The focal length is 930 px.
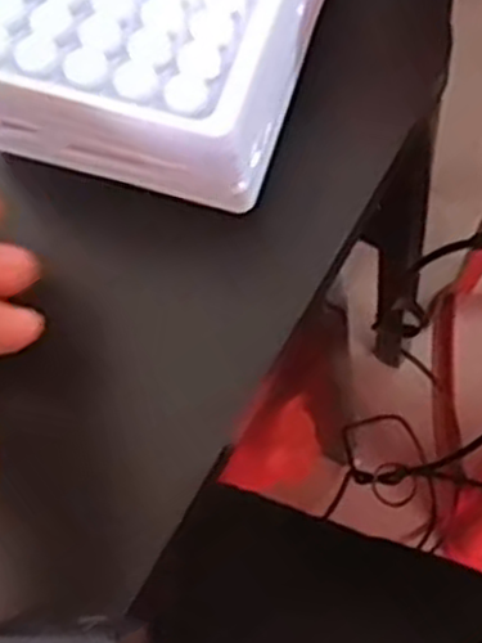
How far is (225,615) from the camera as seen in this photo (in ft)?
1.78

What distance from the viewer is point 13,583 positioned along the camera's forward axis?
33.9cm

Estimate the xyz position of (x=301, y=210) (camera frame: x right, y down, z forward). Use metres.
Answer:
(0.022, -0.039, 0.337)

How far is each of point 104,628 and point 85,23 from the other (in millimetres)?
179

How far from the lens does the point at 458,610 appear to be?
0.53 m

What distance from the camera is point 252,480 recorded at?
899mm

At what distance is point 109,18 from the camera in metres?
0.29

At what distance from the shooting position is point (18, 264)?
0.944 ft

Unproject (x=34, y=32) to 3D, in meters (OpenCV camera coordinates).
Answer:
(-0.060, -0.084, 0.295)

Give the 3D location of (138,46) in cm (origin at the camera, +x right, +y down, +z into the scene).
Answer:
(-2.9, -8.0, 28.9)

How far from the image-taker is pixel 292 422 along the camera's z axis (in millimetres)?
862

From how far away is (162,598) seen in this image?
540 mm

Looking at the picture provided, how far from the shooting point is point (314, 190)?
1.106ft
